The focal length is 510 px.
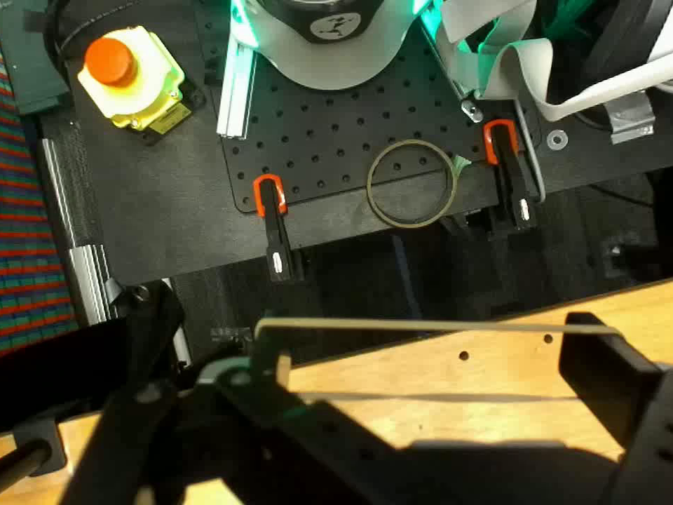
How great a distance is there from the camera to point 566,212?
1383 mm

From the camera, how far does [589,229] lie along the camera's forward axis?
54.30 inches

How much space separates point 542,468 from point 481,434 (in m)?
0.443

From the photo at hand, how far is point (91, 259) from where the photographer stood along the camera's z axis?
1403mm

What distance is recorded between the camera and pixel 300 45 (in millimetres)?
436

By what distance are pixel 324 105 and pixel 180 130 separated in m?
0.151

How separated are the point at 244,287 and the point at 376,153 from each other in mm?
1012

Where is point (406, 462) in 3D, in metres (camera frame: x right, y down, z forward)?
(0.011, 0.034, 0.082)

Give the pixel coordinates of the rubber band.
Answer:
(427, 325)

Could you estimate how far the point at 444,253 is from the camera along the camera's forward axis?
1.409 metres

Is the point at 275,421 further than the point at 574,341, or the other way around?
the point at 574,341

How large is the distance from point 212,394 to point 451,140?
0.434 m

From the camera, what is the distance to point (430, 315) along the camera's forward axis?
55.70 inches

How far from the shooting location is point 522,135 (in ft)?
1.613

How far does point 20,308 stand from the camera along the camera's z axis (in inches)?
45.35

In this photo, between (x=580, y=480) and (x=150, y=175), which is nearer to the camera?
(x=580, y=480)

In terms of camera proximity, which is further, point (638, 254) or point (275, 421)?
point (638, 254)

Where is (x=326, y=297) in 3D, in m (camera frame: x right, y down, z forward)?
(-0.029, 0.124, 1.434)
